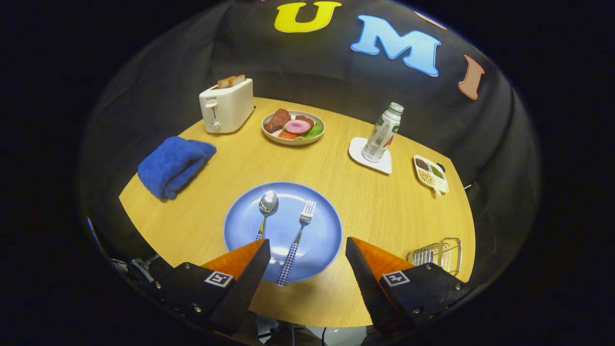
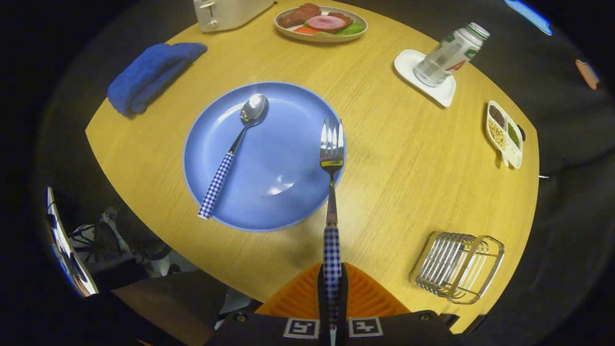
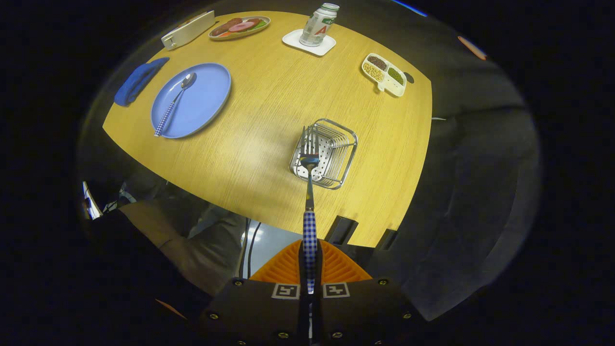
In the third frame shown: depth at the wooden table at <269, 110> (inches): 11.8
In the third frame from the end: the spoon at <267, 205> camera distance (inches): 11.0
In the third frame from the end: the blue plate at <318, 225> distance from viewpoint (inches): 10.9
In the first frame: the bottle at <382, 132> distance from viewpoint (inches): 14.3
